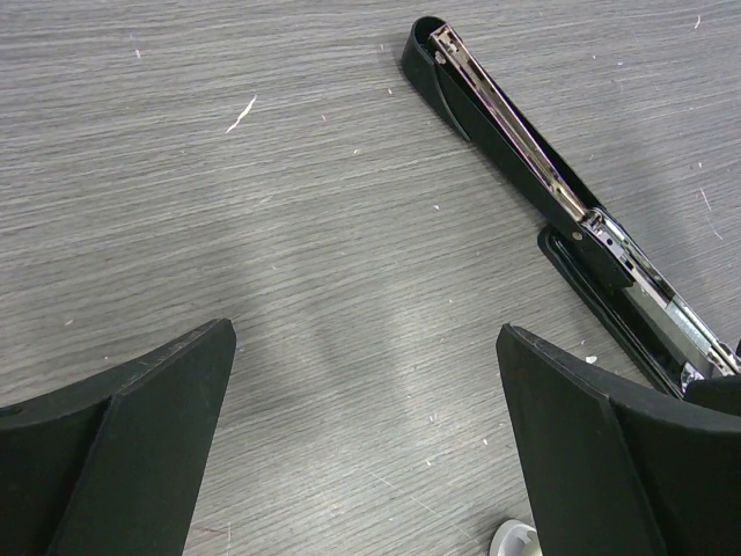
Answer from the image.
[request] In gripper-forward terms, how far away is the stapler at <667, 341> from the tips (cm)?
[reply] Around 5.9 cm forward.
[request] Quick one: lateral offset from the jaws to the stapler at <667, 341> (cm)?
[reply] Estimate: 17.7 cm right.
